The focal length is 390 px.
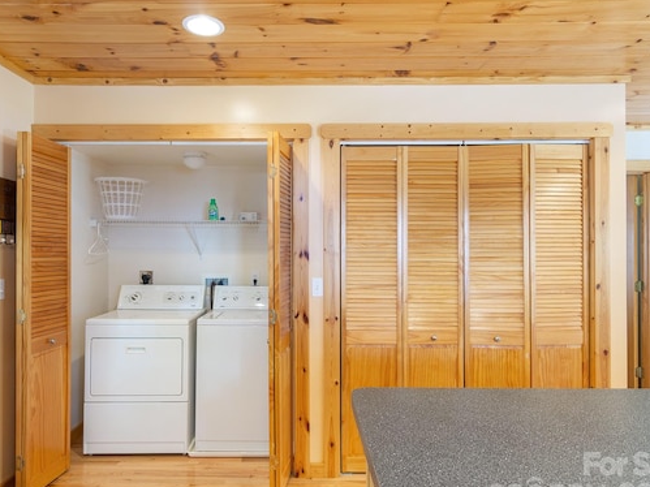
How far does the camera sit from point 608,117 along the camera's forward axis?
93.7 inches

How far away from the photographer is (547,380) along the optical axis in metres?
2.32

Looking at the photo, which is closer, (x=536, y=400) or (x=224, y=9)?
(x=536, y=400)

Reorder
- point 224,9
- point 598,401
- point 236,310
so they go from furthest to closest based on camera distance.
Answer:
point 236,310 > point 224,9 > point 598,401

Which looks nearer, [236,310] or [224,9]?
[224,9]

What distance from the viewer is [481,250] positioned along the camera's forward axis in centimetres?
231

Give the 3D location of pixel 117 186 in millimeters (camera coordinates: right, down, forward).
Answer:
(-1530, -417, 2813)

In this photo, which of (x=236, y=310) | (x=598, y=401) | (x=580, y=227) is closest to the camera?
(x=598, y=401)

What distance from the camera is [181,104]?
2296mm

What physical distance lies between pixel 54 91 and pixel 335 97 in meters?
1.67

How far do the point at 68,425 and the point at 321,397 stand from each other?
151cm

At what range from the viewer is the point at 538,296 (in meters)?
2.31

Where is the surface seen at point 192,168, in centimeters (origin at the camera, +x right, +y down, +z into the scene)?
(-101, -57, 292)

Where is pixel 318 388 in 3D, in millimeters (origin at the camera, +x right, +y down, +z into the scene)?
(-43, 851, 2287)

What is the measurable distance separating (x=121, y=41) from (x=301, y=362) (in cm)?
193

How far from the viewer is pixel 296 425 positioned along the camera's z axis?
2.27 m

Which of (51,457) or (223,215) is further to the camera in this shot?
(223,215)

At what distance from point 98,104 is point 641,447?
2767mm

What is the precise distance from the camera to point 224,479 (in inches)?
85.9

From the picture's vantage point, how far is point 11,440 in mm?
1967

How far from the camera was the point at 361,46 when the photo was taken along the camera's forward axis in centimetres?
198

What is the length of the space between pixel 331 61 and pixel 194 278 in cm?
190

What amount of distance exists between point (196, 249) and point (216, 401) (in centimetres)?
123
